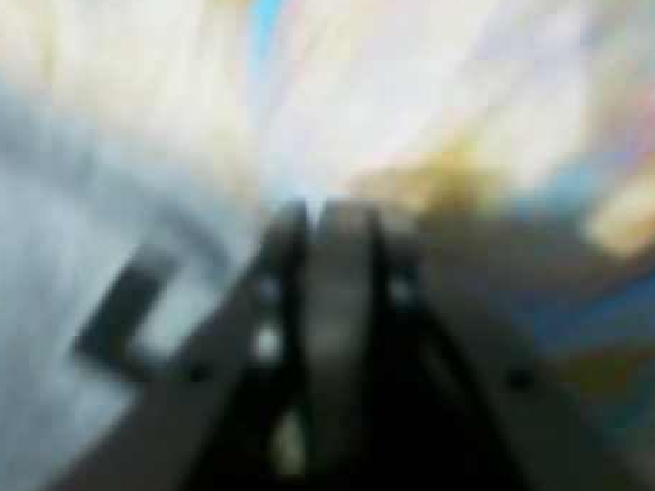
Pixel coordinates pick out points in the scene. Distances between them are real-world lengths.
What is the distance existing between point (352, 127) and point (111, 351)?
5.7 centimetres

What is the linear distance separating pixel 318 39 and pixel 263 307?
55 mm

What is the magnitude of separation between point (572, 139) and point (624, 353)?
1.39 inches

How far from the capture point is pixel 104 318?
13.8cm

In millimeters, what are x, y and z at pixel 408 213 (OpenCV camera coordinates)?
(13, -5, 129)

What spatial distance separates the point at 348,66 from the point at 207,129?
2.6 cm

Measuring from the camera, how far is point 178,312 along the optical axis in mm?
136

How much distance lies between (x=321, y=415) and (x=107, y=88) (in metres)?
0.072

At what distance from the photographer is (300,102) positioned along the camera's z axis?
0.131 metres

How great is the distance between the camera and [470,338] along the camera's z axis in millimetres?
89

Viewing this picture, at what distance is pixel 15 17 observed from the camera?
0.138 metres

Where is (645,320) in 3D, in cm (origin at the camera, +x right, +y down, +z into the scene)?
(5.1, 1.2, 12.4)

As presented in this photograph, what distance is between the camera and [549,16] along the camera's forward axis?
12.6cm

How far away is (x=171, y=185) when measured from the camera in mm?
135

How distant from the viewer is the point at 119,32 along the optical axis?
136 mm

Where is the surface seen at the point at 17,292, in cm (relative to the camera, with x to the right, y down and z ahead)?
(-5.4, 0.8, 14.0)

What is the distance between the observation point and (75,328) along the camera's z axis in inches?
5.47
